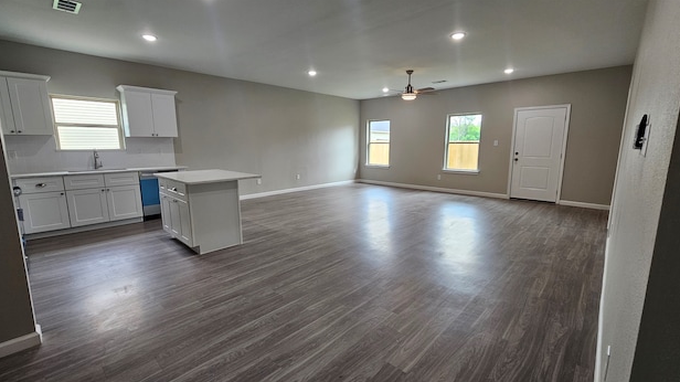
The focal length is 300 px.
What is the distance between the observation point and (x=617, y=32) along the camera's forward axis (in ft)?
12.2

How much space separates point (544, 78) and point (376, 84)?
3518mm

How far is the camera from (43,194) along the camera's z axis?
13.5 feet

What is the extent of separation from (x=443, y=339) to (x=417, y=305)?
43 centimetres

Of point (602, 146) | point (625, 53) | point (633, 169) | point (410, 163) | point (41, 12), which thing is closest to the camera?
point (633, 169)

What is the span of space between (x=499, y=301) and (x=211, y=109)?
6138mm

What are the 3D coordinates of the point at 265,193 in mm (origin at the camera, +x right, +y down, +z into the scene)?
(-1850, 71, 7377)

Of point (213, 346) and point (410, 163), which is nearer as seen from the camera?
point (213, 346)

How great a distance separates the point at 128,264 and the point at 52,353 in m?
1.46

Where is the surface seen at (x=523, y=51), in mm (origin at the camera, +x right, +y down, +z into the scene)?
(2804, -2128, 4492)

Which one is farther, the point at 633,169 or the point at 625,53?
the point at 625,53

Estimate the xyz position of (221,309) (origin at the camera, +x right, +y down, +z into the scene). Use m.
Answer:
(-0.94, 0.94, 2.35)

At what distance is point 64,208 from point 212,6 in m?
3.58

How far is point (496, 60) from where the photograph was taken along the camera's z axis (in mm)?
4952

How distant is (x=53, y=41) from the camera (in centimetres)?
416

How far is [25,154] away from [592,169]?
963 centimetres

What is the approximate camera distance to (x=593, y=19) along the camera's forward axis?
3.35 meters

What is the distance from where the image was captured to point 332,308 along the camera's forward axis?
7.71ft

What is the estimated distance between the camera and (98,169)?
192 inches

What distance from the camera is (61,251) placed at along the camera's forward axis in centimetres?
365

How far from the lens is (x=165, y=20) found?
11.3 ft

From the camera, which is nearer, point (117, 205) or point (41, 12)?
point (41, 12)

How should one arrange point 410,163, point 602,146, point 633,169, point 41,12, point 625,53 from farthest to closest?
point 410,163 → point 602,146 → point 625,53 → point 41,12 → point 633,169
